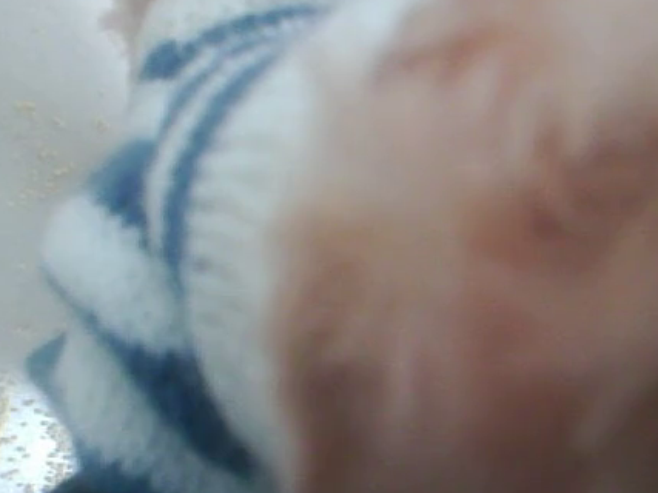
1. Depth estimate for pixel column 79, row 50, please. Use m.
0.247
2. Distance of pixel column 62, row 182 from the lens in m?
0.244
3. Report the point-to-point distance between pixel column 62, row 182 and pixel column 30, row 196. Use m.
0.016
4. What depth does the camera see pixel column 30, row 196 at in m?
0.230
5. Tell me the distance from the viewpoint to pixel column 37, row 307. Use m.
0.237
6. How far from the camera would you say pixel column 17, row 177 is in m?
0.224
